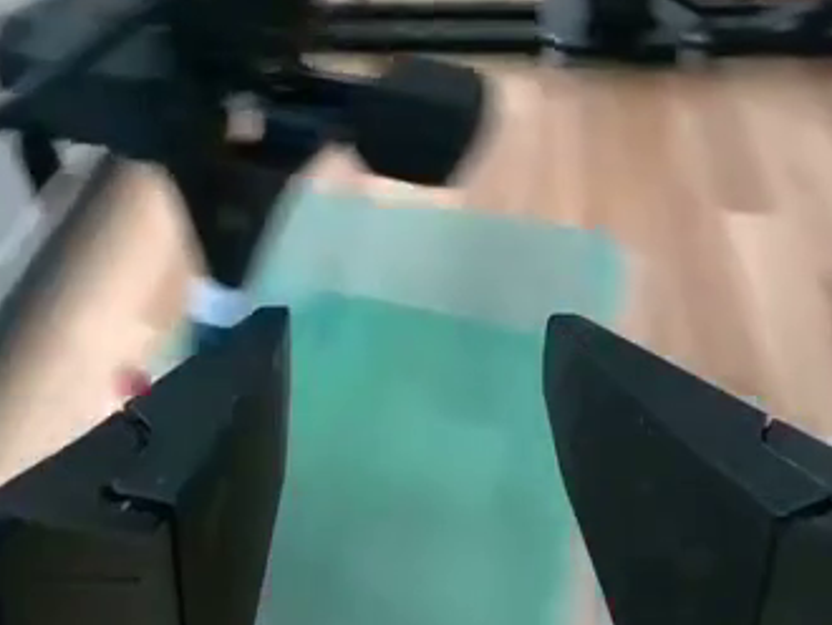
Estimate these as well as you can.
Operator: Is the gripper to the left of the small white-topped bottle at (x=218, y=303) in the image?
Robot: no
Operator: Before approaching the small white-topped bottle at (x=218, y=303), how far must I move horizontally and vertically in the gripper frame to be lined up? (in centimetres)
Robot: Move the gripper 7.0 centimetres left and 9.8 centimetres down.
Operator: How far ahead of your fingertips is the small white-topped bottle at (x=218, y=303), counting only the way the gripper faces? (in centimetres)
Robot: About 21.5 centimetres, forward only.
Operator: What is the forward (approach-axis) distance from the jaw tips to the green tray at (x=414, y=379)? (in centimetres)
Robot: Looks like 27.7 centimetres.
